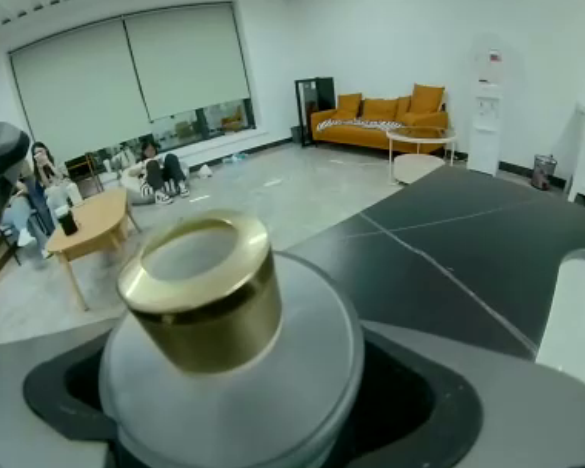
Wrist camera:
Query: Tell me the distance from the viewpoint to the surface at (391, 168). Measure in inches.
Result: About 93.5in.
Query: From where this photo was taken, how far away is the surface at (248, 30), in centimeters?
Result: About 283.2cm.
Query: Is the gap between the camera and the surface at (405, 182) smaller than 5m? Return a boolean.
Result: True
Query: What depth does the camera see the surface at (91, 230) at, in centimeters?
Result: About 93.2cm.
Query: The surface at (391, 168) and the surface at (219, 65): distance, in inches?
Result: About 116.7in.
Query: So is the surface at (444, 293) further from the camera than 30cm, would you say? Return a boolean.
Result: False
